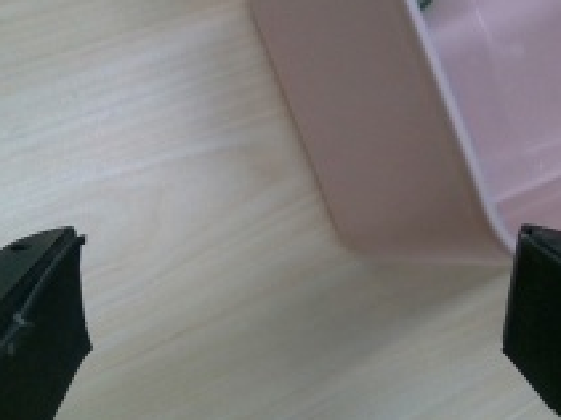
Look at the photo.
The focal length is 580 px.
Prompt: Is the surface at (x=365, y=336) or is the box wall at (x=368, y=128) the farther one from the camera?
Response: surface at (x=365, y=336)

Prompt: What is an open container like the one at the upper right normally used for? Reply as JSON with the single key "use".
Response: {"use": "holding or storing items"}

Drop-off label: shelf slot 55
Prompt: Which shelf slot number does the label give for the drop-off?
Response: Shelf slot 55

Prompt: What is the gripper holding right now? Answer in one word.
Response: Nothing

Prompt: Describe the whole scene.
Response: A pale pink, open-topped container sits at the upper right on a light surface with a wood-grain look. Two black gripper fingers show at the lower left and right edges, and the picture is slightly blurry. A small bit of something dark green is just visible inside the container at the top edge.

